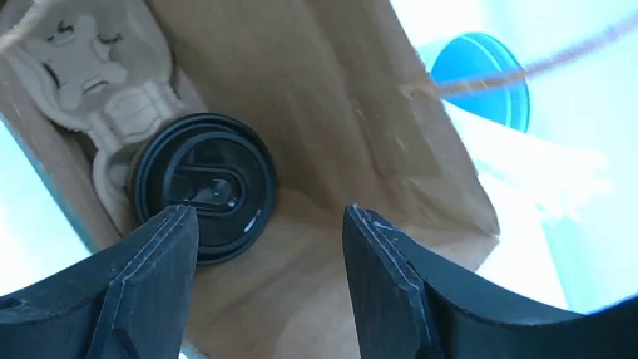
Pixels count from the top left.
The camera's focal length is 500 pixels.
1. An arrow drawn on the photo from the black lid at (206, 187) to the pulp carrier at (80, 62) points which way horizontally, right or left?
Left.
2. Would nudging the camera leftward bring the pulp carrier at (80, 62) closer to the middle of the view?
Yes.
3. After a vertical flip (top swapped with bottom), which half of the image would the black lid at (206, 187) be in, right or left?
Left.
